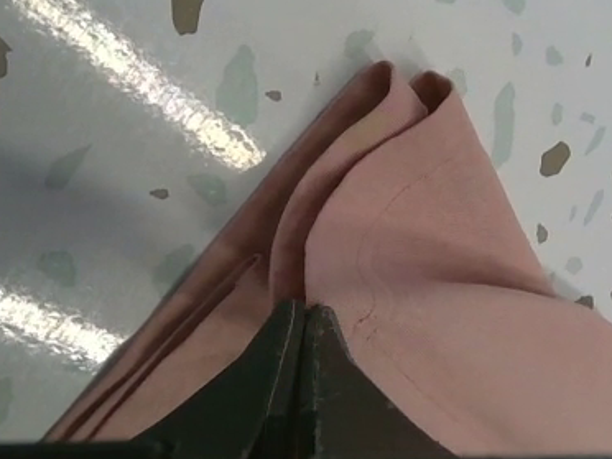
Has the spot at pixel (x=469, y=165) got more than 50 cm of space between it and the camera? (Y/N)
N

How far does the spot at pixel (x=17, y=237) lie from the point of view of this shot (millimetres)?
157 mm from the camera.

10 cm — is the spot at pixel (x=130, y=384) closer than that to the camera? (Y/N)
N

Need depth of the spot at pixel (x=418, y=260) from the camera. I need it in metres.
0.224 m or so.

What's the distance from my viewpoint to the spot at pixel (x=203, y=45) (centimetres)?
Its depth is about 16.5 cm.

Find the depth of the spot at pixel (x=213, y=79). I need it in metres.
Approximately 0.170 m.

